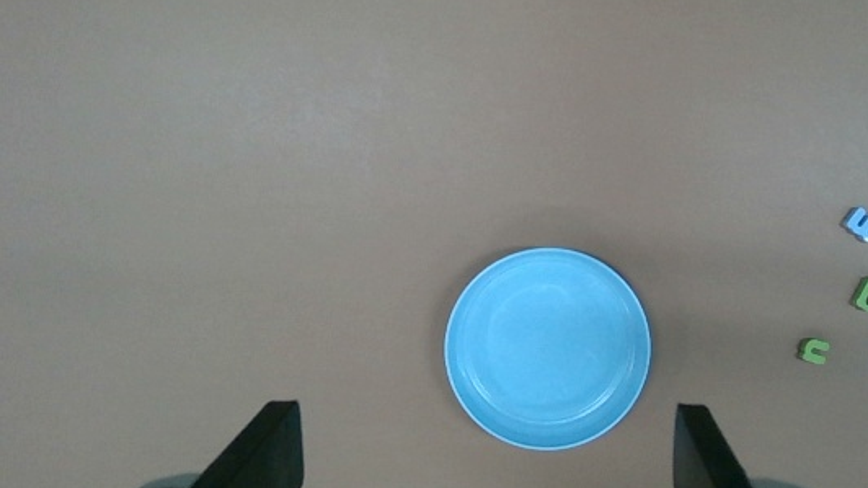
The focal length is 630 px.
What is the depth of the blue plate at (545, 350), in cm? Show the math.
Real span ~ 20.1 cm
Edge pixels: (444, 349), (651, 349)
Span in the image = 651 - 444 = 207 px
Depth = focal length * real span / span in the image = 630 * 20.1 / 207 = 61.2 cm
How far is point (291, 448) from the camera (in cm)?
14.6
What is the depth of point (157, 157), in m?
0.620
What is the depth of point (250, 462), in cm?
12.3
